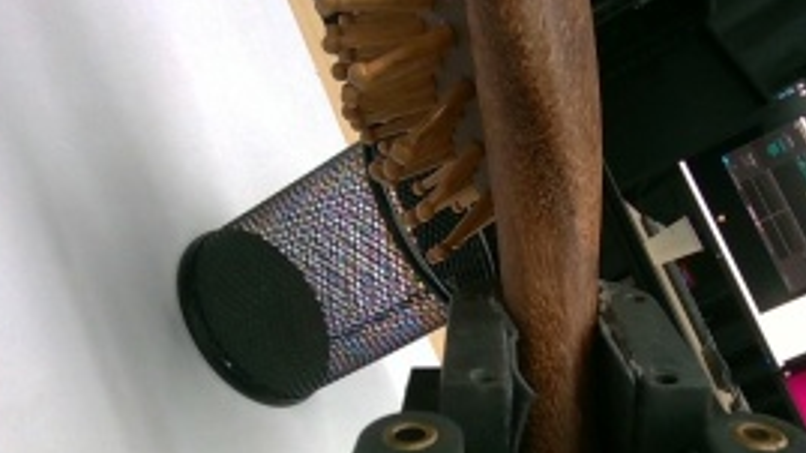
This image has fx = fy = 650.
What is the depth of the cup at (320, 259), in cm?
24.7
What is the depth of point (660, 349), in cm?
8.2
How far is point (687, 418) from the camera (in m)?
0.074
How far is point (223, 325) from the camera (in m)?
0.246
